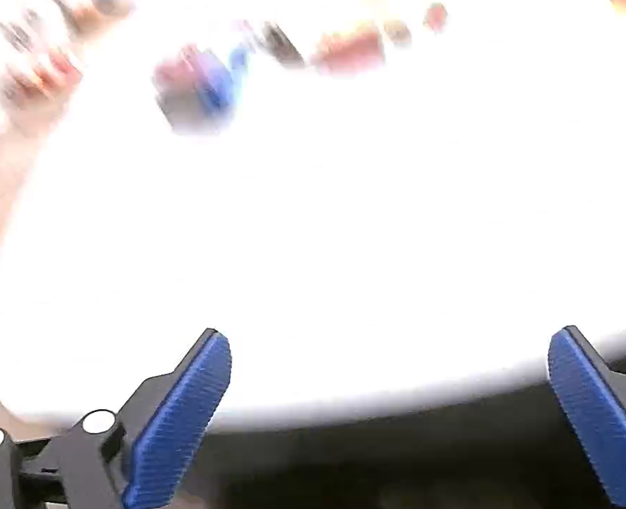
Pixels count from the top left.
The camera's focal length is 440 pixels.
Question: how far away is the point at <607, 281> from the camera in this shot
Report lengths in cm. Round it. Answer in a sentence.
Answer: Along the camera's viewing axis, the point at <607, 281> is 22 cm out.

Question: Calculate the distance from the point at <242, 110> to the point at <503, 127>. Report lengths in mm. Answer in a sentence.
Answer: The 3D distance between the point at <242, 110> and the point at <503, 127> comes to 225 mm.

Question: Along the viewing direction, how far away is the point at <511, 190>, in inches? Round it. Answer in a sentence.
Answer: Relative to the camera, the point at <511, 190> sits at a depth of 11 in.

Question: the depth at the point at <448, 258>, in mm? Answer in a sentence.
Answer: The point at <448, 258> has a depth from the camera of 244 mm.

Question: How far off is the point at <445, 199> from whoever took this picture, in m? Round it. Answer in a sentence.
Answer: Relative to the camera, the point at <445, 199> sits at a depth of 0.27 m.

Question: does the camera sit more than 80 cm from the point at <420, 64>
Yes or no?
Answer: no

